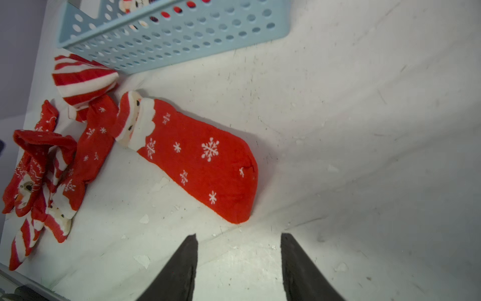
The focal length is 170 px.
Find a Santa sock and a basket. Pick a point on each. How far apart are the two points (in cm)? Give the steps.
Santa sock: pixel (206, 158), depth ~ 19.3 cm
Basket: pixel (171, 32), depth ~ 18.2 cm
Offset across the image ~ 13.1 cm
Depth offset = 19.3 - 18.2 = 1.1 cm
Total distance = sqrt(offset across the image**2 + depth offset**2) = sqrt(13.1**2 + 1.1**2) = 13.1 cm
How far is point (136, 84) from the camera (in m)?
0.28
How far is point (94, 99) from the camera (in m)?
0.29
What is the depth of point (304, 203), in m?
0.15
